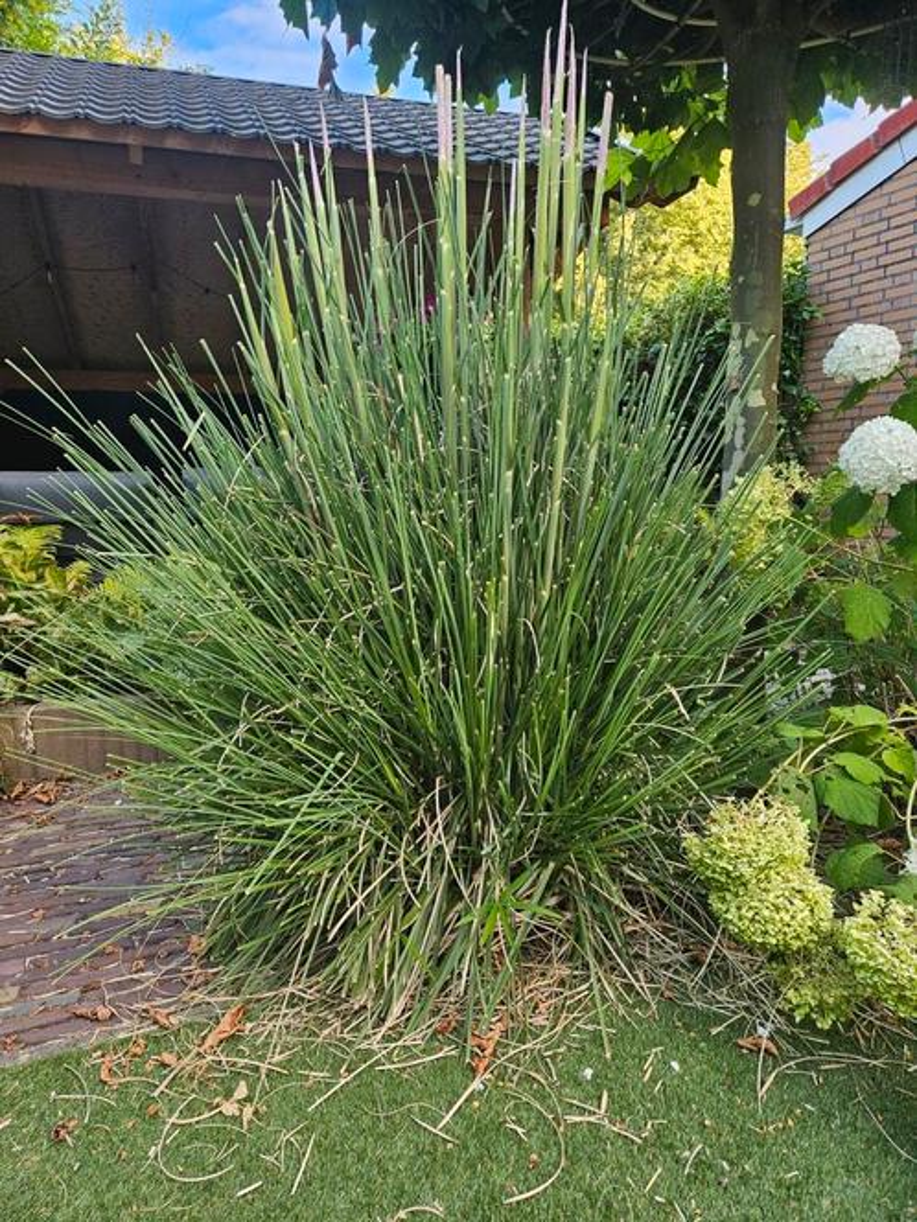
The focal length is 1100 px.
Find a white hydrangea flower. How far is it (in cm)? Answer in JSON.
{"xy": [862, 354], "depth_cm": 210.2}
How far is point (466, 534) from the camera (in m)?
1.907
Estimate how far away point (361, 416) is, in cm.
198.6
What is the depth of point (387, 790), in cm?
191.5
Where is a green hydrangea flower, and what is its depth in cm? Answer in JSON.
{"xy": [748, 843], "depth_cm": 176.3}
